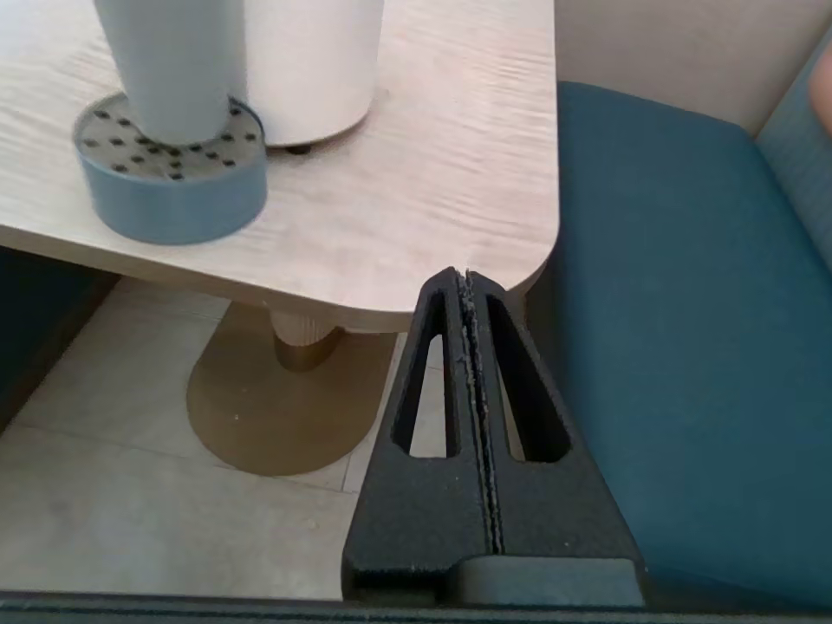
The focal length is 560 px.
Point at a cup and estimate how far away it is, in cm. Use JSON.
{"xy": [169, 64], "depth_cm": 31.5}
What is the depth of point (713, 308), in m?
0.872
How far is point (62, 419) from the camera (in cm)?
100.1
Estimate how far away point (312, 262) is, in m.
0.370
